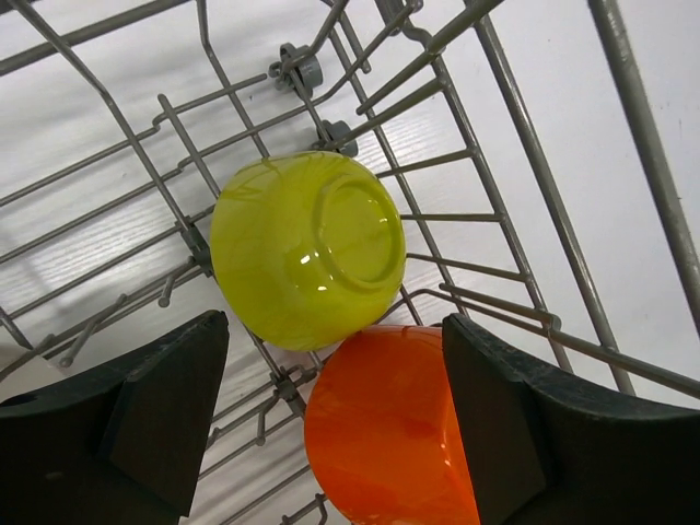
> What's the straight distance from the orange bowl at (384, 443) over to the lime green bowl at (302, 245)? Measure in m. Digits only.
0.099
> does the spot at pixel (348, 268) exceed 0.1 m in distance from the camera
yes
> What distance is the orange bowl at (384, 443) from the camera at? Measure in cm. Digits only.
19.9
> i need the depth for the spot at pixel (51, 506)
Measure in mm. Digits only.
65
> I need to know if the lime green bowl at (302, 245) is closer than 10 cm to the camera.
no
